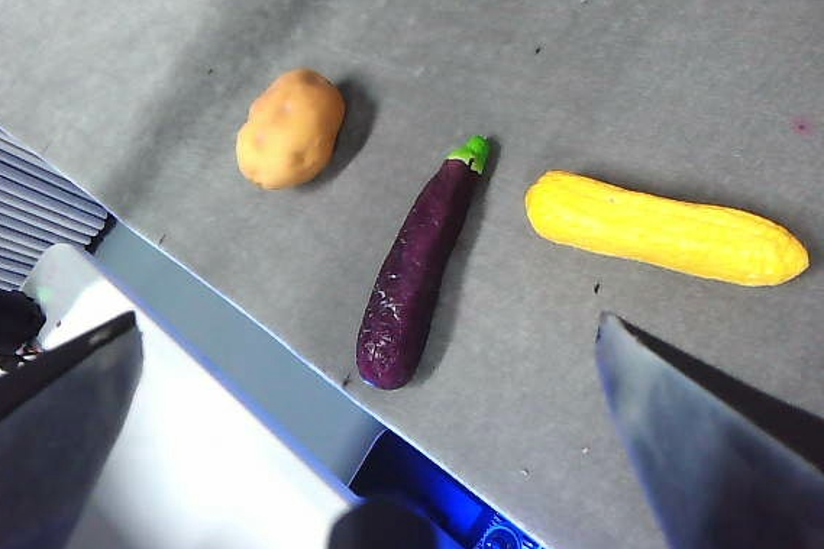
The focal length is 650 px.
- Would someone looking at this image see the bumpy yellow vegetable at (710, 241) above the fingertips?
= yes
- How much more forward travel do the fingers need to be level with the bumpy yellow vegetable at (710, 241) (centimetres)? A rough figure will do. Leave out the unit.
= 16
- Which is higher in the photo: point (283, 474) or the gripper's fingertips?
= the gripper's fingertips
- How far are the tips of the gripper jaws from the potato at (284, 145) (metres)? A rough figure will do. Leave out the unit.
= 0.33
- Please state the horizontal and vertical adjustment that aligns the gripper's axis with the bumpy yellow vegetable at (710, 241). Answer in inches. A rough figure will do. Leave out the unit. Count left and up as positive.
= -6, -2
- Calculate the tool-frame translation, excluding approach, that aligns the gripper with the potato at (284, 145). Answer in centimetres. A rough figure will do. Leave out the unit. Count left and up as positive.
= 6, -5
